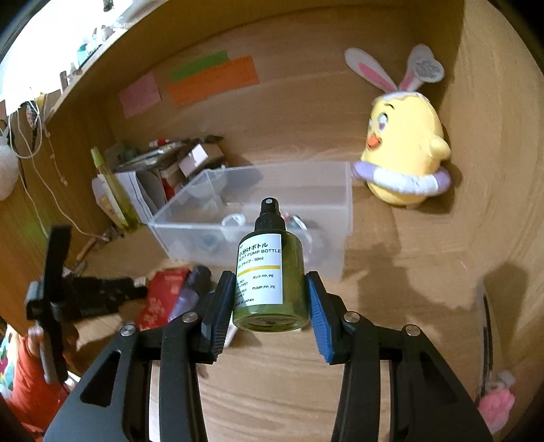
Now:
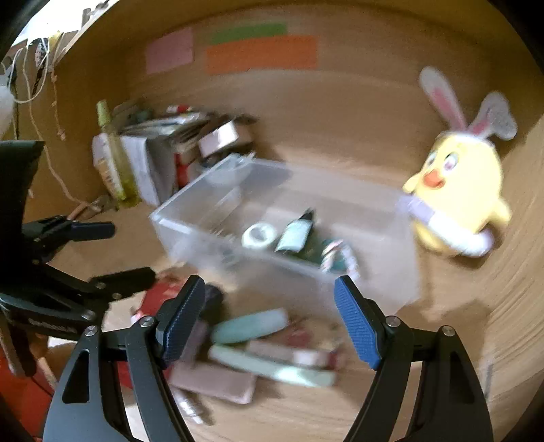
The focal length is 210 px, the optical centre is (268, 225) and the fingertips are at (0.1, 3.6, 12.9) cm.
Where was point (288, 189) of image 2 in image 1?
[259, 187]
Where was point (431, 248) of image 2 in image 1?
[391, 201]
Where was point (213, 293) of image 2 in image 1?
[201, 271]
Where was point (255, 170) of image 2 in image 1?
[229, 178]
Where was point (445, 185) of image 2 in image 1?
[383, 143]
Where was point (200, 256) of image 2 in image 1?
[191, 246]
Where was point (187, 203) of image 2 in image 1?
[175, 212]
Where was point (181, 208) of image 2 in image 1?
[172, 215]
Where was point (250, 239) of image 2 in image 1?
[227, 227]
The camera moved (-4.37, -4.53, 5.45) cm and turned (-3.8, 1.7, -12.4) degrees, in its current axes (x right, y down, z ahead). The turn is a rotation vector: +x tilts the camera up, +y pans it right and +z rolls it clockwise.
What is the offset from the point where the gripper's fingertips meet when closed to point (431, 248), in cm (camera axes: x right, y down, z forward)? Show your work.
Match in image 1: (391, 201)
Lens distortion: too large to triangulate
Estimated depth: about 22.4 cm
Right of the camera: about 22.5 cm
Down from the camera: about 3.1 cm
From the fingertips = (right, down, depth) - fingertips = (22.5, 3.1, 22.4) - (0.1, 3.6, 12.9) = (22.4, -0.5, 9.5) cm
Would the fingertips close on that exact spot? no
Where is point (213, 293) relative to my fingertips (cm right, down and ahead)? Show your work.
Match in image 1: (201, 271)
Lens distortion: small
Without the rotation = (201, 271) rotated by (3.8, -1.7, 12.4) degrees = (188, 241)
Shift in y = 241 - 293 = -52 px
Pixels from centre = 241 - 225 = 16 px
Depth = (focal length * move down - pixels from centre * move ahead) / shift = (210 * (-4.53) - 16 * 5.45) / (-52) = (-951.3 - 87.2) / (-52) = -1038.5 / (-52) = 20.0 cm
Right of the camera: about -5.6 cm
Down from the camera: about 6.8 cm
From the fingertips = (right, down, depth) - fingertips = (-5.6, 6.8, 20.0) - (0.1, 3.6, 12.9) = (-5.7, 3.2, 7.1) cm
Would the fingertips close on that exact spot? no
